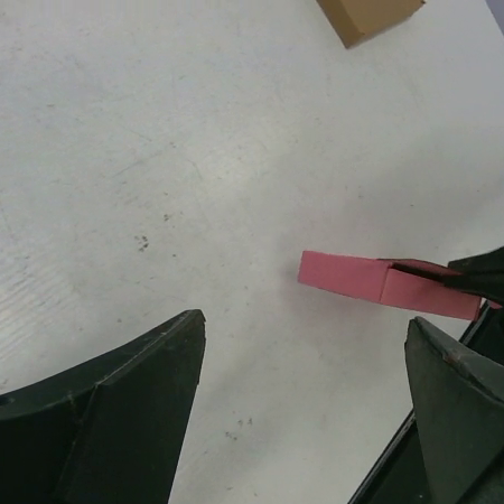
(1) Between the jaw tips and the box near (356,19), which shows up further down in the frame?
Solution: the jaw tips
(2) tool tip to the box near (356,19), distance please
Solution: 15.7 inches
